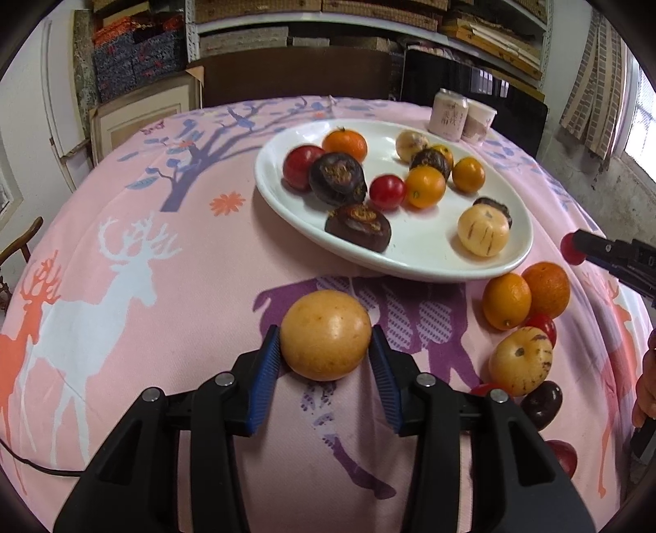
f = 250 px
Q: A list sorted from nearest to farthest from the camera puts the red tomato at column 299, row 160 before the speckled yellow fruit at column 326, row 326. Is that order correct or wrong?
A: wrong
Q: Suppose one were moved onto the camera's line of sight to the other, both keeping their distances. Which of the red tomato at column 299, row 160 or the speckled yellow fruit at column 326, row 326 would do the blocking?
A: the speckled yellow fruit
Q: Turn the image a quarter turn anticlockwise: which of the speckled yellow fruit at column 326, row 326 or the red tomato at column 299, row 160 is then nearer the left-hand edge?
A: the red tomato
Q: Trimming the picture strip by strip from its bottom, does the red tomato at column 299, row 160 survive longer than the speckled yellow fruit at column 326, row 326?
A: yes
